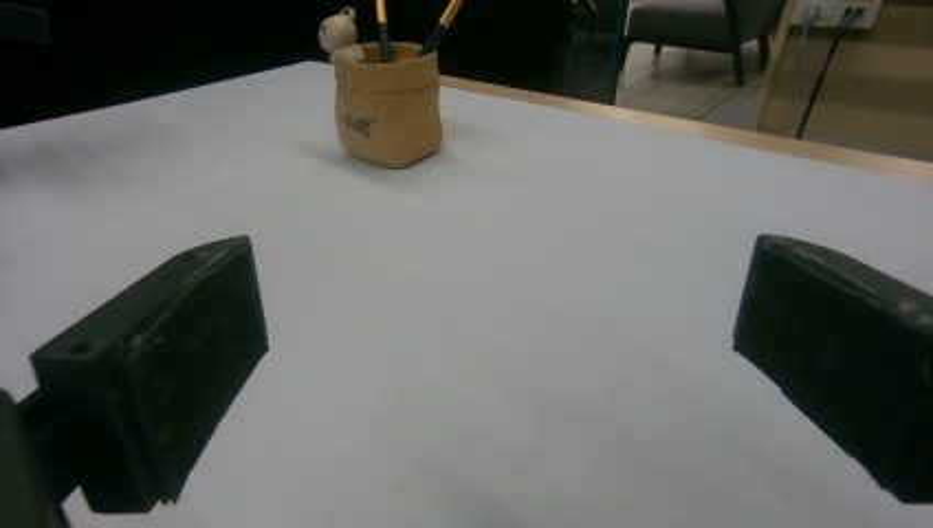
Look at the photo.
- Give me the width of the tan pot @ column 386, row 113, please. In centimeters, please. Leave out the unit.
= 7.7
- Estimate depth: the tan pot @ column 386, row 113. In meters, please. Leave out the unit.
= 0.342
